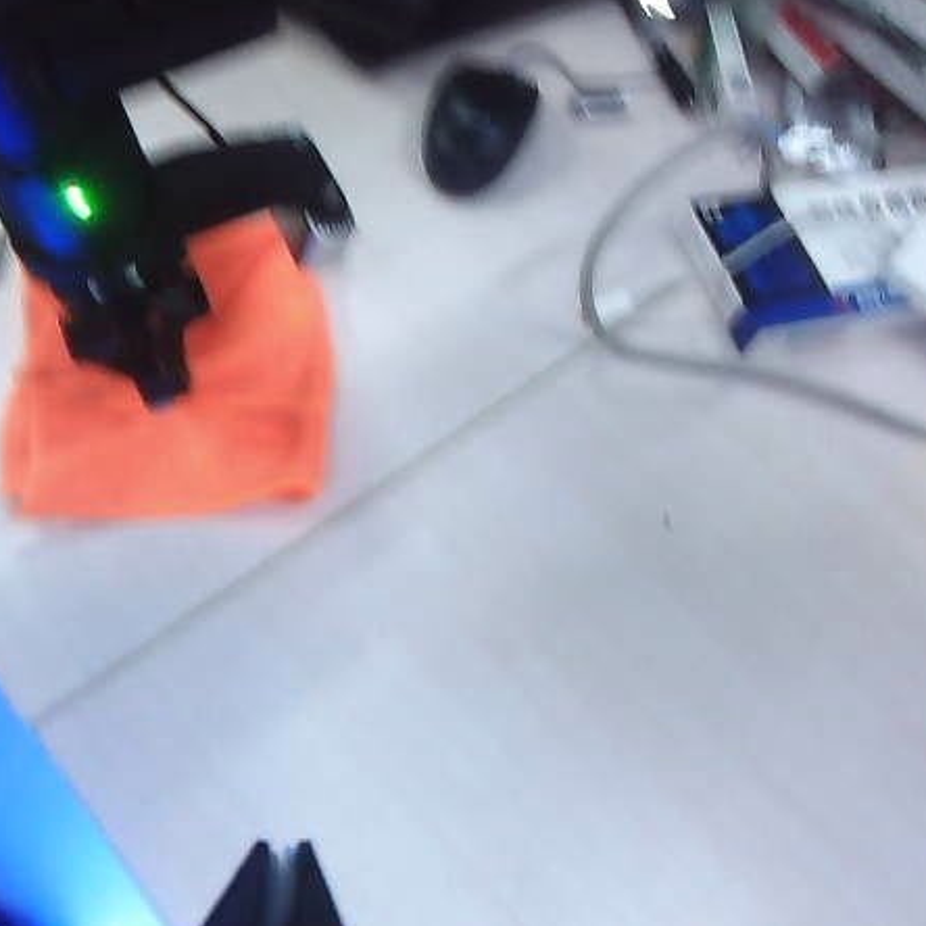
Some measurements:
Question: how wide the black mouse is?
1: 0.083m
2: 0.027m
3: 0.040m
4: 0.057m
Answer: 4

